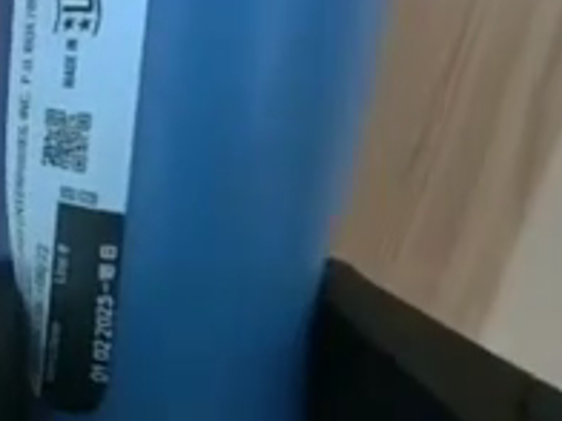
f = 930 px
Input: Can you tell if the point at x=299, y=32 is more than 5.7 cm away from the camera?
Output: Yes.
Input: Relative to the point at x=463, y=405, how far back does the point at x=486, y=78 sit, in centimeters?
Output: 8 cm.
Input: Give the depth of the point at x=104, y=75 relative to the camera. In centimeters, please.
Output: 8 cm.
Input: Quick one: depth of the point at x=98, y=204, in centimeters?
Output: 9 cm.
